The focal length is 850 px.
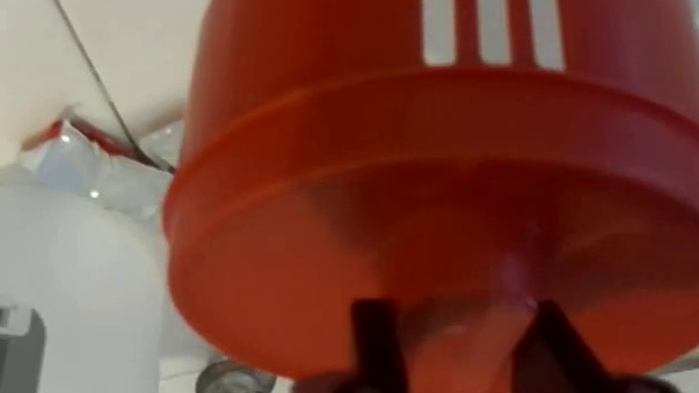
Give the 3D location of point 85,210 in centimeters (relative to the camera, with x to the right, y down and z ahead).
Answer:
(-10.5, 0.6, 33.4)

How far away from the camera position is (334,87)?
0.144 meters

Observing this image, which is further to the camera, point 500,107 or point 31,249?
point 31,249

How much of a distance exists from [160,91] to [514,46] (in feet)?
0.656

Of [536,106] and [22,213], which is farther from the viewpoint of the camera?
[22,213]

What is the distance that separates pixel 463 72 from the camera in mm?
142

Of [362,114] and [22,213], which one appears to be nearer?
[362,114]

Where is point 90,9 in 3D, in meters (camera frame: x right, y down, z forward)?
(-0.090, -0.065, 0.297)

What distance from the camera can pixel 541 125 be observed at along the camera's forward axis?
0.140 m

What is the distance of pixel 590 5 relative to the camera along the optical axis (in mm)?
157

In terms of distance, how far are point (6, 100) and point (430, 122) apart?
0.228 m

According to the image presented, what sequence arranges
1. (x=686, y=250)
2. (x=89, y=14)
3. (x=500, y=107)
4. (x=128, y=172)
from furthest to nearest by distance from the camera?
(x=128, y=172) > (x=89, y=14) > (x=686, y=250) > (x=500, y=107)

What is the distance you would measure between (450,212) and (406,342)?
32 mm

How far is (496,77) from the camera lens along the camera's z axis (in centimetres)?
14.2

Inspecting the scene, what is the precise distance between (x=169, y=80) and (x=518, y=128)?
0.672ft

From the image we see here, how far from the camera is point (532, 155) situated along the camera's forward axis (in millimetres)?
137

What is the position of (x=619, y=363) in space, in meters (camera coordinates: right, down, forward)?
(0.062, 0.039, 0.198)

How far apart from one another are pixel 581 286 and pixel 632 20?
5.1cm

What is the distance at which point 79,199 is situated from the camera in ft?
1.100

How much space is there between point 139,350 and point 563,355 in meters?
0.210

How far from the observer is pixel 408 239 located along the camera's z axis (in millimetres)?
152

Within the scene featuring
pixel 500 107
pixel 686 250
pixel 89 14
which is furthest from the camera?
pixel 89 14

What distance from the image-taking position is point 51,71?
310 mm
